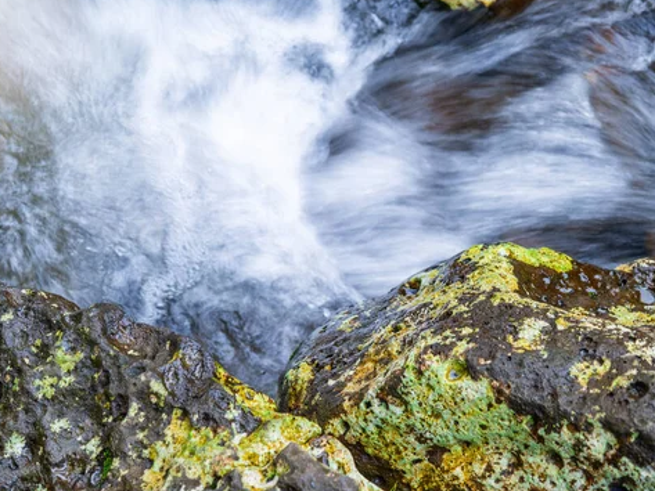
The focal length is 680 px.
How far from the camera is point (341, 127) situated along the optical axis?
630 centimetres

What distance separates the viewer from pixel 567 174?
5.54 metres

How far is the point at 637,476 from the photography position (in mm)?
2300

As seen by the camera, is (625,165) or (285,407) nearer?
(285,407)

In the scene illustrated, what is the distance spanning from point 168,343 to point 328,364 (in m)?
0.79

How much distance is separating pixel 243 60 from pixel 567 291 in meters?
4.53

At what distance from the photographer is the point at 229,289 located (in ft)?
17.2

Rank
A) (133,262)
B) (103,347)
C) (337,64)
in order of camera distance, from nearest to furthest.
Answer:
(103,347) → (133,262) → (337,64)

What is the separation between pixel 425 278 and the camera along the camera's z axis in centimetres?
366

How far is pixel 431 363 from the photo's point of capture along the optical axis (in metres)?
2.62

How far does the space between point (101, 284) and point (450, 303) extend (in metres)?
3.20

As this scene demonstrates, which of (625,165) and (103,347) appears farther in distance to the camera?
(625,165)

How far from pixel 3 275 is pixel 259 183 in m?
2.13

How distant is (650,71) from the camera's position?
596cm

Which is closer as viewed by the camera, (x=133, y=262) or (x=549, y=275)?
(x=549, y=275)

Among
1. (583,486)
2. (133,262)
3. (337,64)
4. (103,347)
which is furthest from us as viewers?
(337,64)

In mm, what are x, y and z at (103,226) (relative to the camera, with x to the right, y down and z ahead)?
(-1800, -156, 5529)

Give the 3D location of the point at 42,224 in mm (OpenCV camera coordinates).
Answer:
(-2232, -163, 5406)

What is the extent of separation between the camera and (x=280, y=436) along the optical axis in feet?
8.61

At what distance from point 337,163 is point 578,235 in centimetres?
215

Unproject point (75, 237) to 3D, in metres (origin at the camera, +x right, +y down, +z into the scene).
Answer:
(-1.98, -0.07, 5.43)

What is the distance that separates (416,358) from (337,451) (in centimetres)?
47

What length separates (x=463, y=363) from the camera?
258 cm
